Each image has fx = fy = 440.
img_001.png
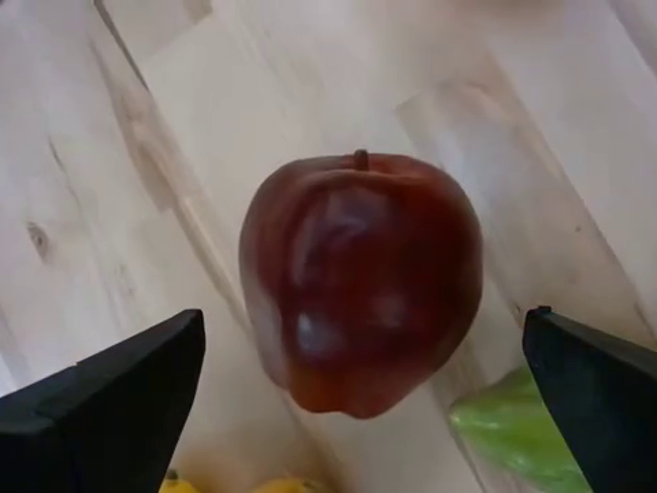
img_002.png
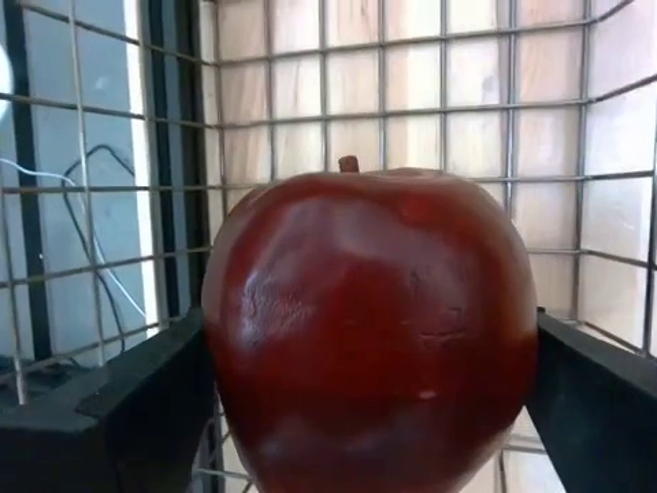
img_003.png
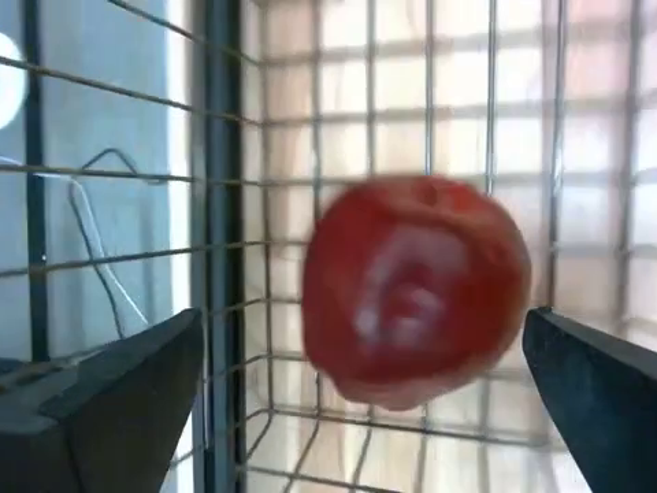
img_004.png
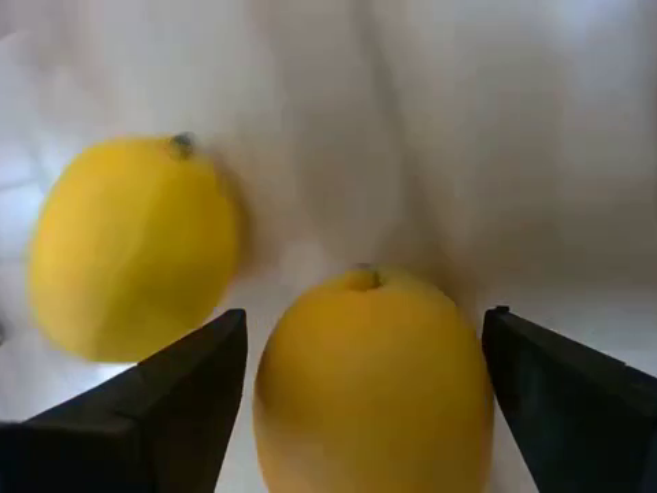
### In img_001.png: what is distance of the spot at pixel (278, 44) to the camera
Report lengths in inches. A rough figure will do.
Somewhere near 7 inches.

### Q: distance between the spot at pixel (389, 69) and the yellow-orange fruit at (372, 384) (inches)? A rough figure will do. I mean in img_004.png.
My estimate is 3 inches.

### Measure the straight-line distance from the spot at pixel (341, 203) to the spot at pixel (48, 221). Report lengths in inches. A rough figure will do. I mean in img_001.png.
Somewhere around 7 inches.

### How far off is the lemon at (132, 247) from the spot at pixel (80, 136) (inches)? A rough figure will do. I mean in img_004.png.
roughly 3 inches

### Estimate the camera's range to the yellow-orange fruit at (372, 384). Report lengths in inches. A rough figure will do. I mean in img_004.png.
It's roughly 3 inches from the lens.

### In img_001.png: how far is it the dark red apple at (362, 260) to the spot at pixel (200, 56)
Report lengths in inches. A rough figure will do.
Just about 5 inches.

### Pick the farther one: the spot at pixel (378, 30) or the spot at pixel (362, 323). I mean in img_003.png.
The spot at pixel (378, 30) is further away.

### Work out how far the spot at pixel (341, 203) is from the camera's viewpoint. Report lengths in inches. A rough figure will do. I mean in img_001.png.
Roughly 4 inches.

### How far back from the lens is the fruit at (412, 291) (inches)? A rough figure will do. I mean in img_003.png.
Approximately 5 inches.

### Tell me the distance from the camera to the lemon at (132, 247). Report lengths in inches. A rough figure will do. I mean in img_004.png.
About 4 inches from the camera.

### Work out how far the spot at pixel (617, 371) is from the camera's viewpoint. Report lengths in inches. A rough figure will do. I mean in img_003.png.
3 inches.

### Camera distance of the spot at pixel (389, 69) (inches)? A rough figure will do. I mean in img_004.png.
Looks like 4 inches.

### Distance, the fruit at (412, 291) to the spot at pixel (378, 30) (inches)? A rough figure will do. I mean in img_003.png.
About 5 inches.

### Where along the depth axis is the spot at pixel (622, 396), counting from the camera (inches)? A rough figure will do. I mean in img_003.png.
3 inches, roughly.

